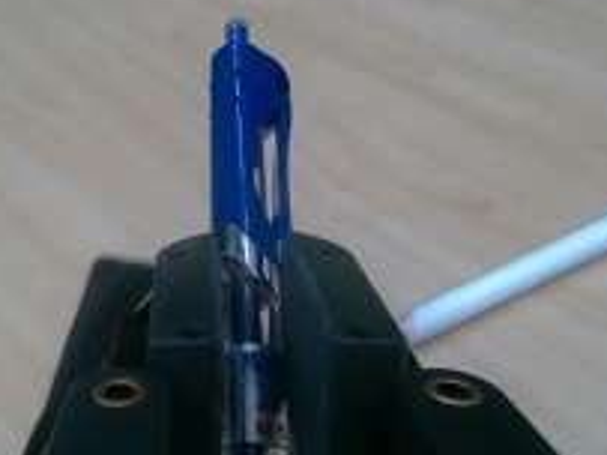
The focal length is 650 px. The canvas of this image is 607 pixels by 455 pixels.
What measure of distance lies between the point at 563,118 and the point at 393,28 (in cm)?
10.8

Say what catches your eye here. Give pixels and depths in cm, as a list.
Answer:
- white pen (569, 255): 26.6 cm
- blue pen (252, 160): 11.5 cm

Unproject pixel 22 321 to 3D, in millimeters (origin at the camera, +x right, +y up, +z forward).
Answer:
(-121, -41, 264)

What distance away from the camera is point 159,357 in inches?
2.93

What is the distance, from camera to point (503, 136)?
32.3 centimetres

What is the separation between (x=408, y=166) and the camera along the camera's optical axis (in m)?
0.314

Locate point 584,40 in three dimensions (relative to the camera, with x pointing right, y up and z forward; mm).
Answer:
(139, 94, 366)

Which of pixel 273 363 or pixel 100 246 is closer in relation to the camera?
pixel 273 363

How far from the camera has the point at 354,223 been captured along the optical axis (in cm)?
29.3

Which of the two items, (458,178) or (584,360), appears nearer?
(584,360)

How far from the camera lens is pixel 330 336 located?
0.253 ft

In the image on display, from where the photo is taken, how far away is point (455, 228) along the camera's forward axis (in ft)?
0.945

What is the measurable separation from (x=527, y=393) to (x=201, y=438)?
7.39 inches

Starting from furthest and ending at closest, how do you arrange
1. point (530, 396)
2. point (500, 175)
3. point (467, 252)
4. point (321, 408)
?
point (500, 175), point (467, 252), point (530, 396), point (321, 408)

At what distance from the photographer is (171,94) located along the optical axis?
14.11 inches

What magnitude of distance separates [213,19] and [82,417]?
1.219ft

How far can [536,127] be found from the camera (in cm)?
32.6

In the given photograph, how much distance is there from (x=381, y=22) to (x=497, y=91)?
84 millimetres
